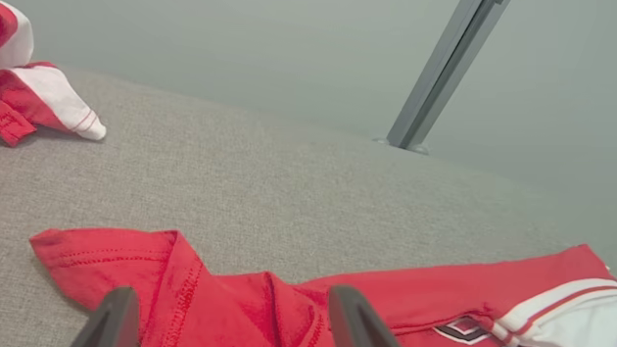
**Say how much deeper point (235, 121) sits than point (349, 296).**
roughly 34.2 centimeters

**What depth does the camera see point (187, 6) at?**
roughly 67.2 centimeters

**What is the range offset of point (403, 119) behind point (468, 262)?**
roughly 45.0 centimeters

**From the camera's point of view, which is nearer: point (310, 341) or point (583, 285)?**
point (310, 341)

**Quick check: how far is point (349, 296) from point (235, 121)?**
roughly 35.7 centimeters

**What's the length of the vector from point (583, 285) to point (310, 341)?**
roughly 23.0 centimeters

